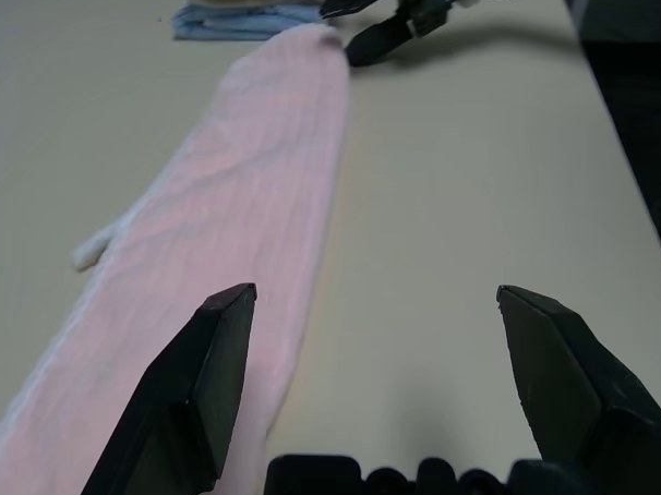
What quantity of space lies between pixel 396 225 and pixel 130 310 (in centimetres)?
15.7

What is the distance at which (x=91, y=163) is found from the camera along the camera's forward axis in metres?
0.332

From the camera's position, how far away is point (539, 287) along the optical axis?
0.223 m

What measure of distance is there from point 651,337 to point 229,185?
0.831 feet

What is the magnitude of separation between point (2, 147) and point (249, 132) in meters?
0.207

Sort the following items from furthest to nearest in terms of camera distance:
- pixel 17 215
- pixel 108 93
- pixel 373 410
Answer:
pixel 108 93 → pixel 17 215 → pixel 373 410

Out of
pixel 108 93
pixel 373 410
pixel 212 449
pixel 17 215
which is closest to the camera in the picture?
pixel 212 449

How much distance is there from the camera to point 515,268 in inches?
9.14

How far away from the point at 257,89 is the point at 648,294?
318 millimetres

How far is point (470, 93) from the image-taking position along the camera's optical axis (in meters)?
0.369

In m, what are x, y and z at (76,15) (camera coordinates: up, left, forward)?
(0.313, 0.342, 0.585)

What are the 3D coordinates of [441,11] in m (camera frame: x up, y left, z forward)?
(0.198, -0.093, 0.361)

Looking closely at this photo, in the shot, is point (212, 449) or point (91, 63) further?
point (91, 63)

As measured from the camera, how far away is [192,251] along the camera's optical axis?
0.839ft

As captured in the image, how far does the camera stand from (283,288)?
0.233 meters

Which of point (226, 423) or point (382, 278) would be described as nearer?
point (226, 423)

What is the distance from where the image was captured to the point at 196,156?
1.064ft

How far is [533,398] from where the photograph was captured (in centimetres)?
9.7

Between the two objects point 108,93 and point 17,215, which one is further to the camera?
point 108,93

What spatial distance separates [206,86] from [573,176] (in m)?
0.323

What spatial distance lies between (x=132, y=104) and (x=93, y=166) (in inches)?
3.75

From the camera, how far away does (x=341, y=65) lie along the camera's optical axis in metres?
0.394

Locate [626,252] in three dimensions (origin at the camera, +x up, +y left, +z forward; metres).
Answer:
(-0.003, -0.163, 0.234)
